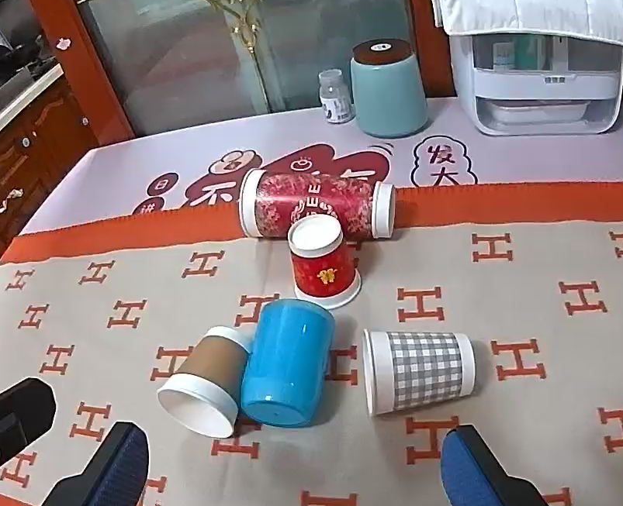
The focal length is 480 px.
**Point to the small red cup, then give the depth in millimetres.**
(324, 262), 499 millimetres

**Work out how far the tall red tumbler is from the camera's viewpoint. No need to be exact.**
It's 571 millimetres away.

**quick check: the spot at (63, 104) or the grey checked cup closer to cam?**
The grey checked cup is closer to the camera.

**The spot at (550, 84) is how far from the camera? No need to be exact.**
Roughly 635 millimetres.

